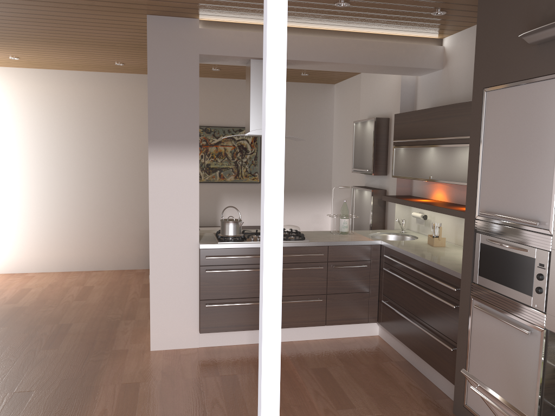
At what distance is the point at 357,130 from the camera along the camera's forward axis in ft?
17.9

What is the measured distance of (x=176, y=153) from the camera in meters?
3.87

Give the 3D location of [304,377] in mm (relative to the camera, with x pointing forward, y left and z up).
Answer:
(3571, -203, -1262)

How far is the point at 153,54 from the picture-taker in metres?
3.75

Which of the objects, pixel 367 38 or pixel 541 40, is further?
pixel 367 38

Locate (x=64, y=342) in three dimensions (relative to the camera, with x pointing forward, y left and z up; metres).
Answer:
(4.16, 1.85, -1.16)

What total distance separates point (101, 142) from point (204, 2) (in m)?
3.67

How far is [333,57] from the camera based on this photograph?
4.06 metres

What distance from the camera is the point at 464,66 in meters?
3.98

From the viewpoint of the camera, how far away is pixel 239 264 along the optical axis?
4.03m

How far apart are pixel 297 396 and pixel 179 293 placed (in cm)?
133

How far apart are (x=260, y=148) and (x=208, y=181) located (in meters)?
0.89

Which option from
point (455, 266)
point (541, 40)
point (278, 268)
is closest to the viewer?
point (278, 268)

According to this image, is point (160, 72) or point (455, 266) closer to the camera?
point (455, 266)

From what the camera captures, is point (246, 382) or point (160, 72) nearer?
point (246, 382)

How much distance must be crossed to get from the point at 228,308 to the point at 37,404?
1531 millimetres

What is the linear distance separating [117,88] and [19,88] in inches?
47.8

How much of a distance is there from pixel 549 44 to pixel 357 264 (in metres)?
2.39

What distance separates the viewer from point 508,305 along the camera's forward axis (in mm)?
2595

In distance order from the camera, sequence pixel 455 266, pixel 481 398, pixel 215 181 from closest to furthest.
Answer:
pixel 481 398
pixel 455 266
pixel 215 181

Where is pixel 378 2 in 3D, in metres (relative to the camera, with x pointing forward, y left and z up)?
(3.31, -0.70, 1.42)

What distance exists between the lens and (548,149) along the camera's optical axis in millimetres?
2325

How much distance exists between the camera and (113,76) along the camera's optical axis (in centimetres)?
644
